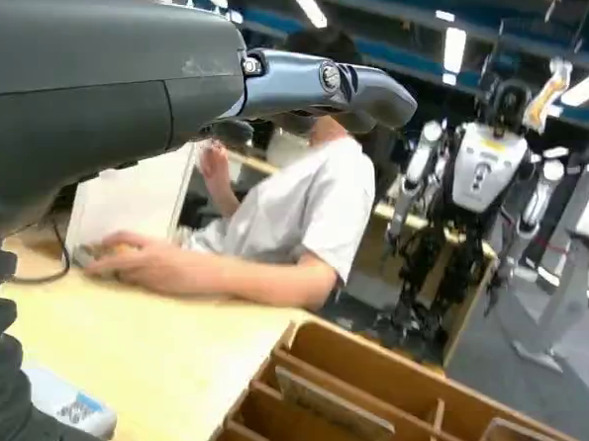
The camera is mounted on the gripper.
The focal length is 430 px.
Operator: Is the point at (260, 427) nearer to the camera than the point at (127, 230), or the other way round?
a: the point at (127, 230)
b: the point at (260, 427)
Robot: b: the point at (260, 427)
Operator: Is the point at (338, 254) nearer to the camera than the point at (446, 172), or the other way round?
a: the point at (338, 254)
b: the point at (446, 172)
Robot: a: the point at (338, 254)
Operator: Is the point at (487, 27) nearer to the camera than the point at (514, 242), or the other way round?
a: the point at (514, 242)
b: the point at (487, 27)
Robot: a: the point at (514, 242)
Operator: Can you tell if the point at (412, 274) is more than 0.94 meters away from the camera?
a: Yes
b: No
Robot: a: Yes
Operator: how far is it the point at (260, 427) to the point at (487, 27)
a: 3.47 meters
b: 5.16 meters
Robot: a: 3.47 meters
